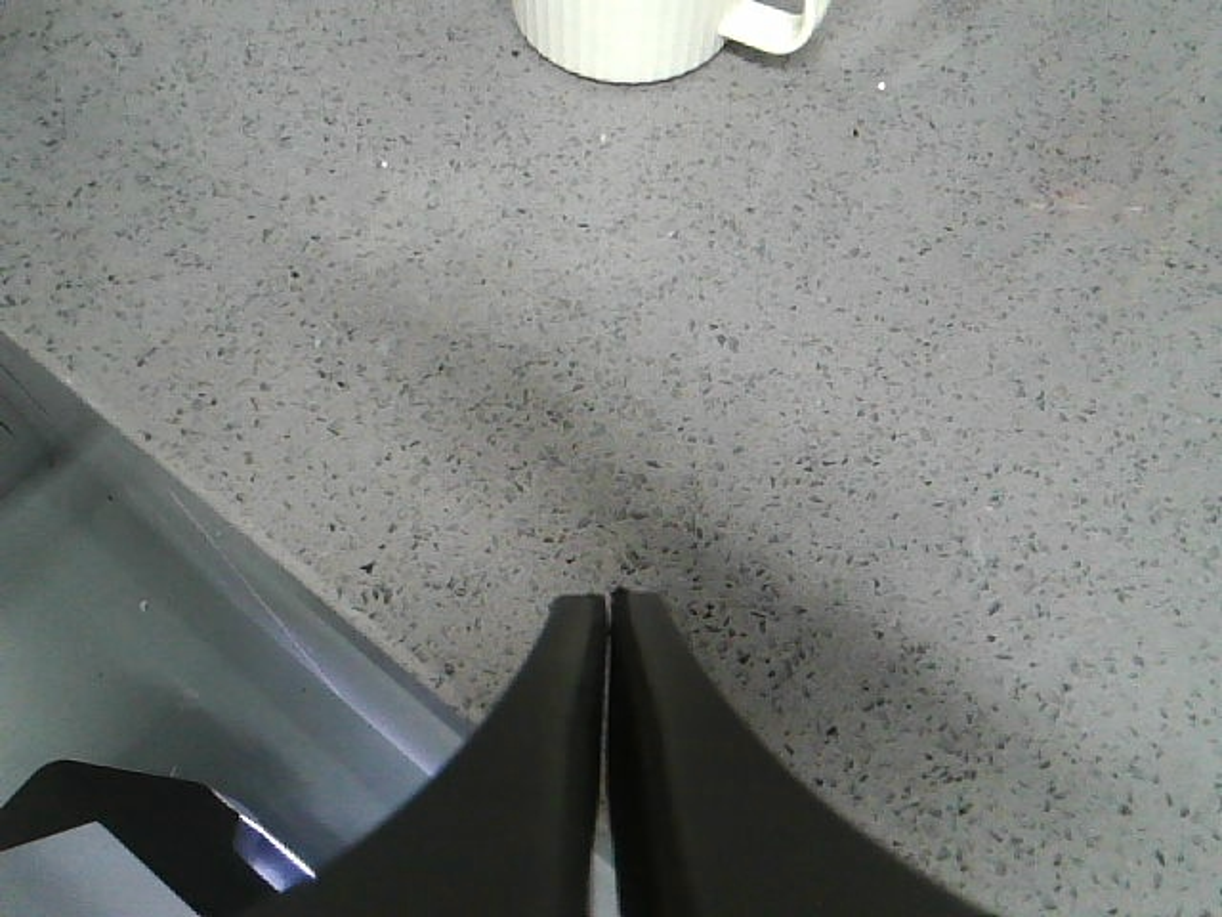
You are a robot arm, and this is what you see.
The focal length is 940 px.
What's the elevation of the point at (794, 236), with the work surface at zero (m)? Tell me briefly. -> It's 0.000 metres up.
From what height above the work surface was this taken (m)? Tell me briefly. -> The camera is at 0.216 metres.
